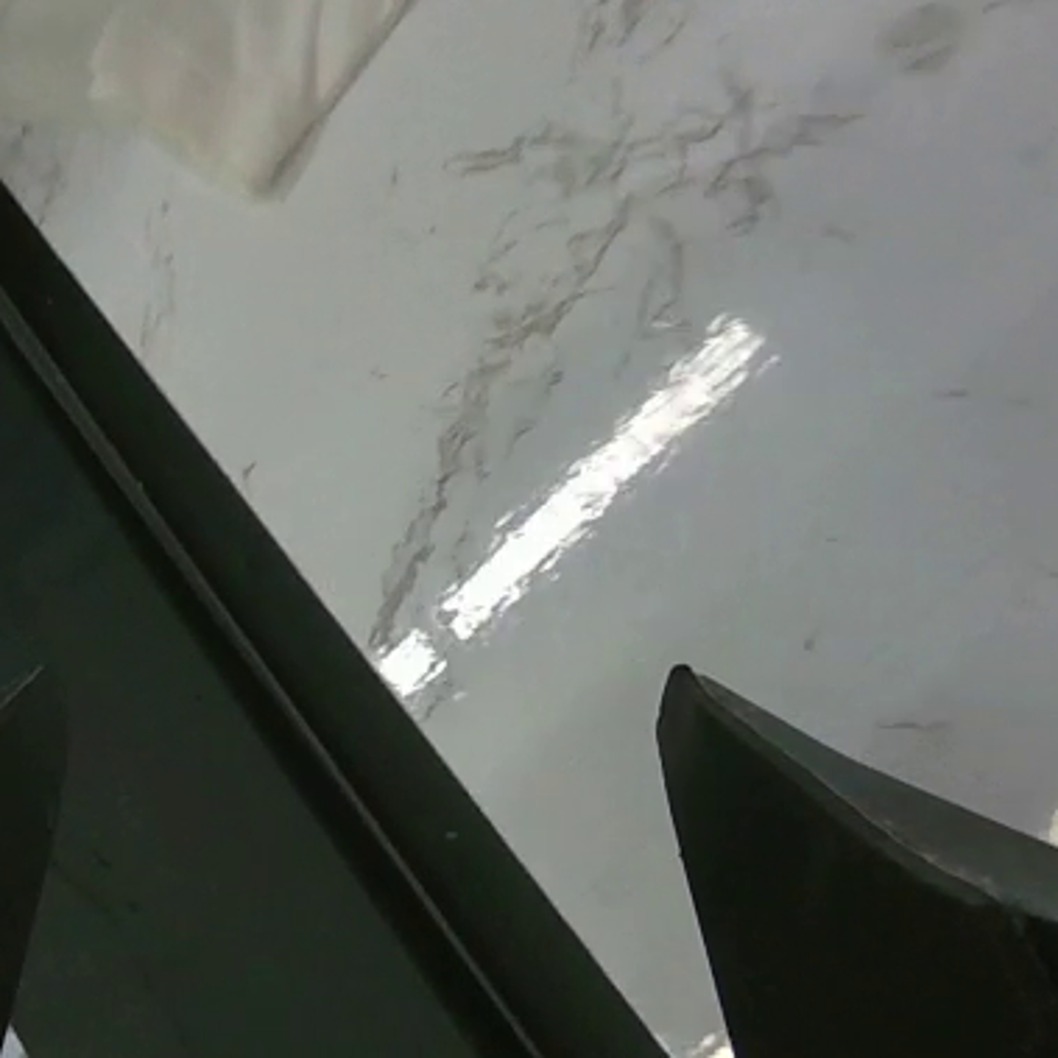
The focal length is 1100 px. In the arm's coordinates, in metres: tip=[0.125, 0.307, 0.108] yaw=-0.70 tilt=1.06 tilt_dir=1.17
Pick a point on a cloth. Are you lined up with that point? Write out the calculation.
Cloth: pixel (207, 12)
Going straight down, the gripper lands at: (572, 695)
Error right in the picture ≈ -0.089 m
Error up in the picture ≈ 0.176 m
Picture right, in the arm's axes = (cos(yaw), sin(yaw)) = (cos(-0.70), sin(-0.70)) = (0.765, -0.644)
Picture up, in the arm's axes = (-sin(yaw), cos(yaw)) = (0.644, 0.765)
Move = error right × picture right + error up × picture up = -0.089 × (0.765, -0.644) + 0.176 × (0.644, 0.765) = (0.045, 0.192) m
Target = tip + move = (0.125, 0.307) + (0.045, 0.192) = (0.170, 0.499) m
Length of the move = √(0.045² + 0.192²) = 0.197 m
Lined up (within 0.02 m)? 0.197 ≥ 0.02, so no
